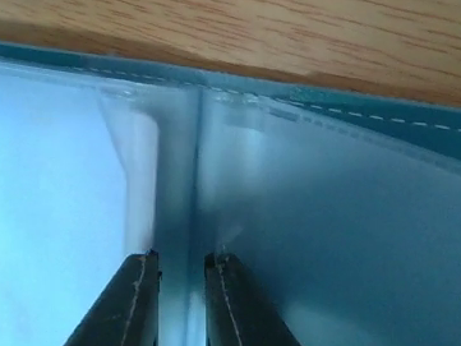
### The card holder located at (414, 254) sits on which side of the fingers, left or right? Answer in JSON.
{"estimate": "right"}

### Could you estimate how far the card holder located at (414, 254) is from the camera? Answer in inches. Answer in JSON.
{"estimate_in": 3}

